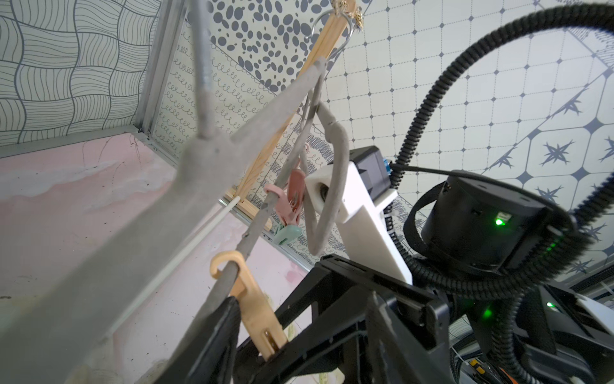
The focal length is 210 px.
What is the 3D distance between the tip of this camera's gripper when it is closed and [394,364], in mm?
41

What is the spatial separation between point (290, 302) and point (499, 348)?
0.506ft

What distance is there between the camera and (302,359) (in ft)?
0.352

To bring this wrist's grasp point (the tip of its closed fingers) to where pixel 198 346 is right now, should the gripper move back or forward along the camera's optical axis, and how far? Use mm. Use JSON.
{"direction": "back", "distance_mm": 31}

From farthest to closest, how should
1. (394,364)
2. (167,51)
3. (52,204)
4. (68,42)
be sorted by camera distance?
1. (167,51)
2. (68,42)
3. (52,204)
4. (394,364)

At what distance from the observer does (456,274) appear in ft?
0.514

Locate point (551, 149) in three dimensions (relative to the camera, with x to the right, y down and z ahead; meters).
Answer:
(0.444, -0.062, 0.382)

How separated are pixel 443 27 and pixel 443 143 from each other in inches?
7.25

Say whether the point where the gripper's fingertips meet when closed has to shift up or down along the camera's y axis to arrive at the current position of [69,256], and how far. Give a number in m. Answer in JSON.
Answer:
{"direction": "down", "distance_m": 0.039}

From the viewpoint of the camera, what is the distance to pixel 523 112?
37.1 cm

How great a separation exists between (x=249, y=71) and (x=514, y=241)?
492mm

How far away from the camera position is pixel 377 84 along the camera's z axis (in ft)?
1.350

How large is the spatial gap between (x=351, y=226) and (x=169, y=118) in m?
0.596

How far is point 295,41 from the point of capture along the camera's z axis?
42.2cm

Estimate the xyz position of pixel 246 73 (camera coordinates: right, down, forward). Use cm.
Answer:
(-12.2, -23.0, 47.0)

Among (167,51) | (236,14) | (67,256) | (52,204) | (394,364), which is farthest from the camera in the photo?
(167,51)

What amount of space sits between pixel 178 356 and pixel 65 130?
1.897 ft

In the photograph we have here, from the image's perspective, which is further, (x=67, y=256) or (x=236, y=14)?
(x=236, y=14)

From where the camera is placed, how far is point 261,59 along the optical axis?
1.476ft

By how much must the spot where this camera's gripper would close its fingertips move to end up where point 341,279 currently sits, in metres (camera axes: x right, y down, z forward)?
(0.027, 0.011, 0.058)

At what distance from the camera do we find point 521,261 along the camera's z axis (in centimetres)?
14.0

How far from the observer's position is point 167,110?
0.556 m

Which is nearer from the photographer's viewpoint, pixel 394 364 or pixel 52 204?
pixel 394 364

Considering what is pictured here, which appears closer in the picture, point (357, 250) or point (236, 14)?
point (357, 250)

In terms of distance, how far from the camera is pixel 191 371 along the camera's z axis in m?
0.057

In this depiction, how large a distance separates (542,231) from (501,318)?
66 mm

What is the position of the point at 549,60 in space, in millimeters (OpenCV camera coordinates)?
(389, -186, 338)
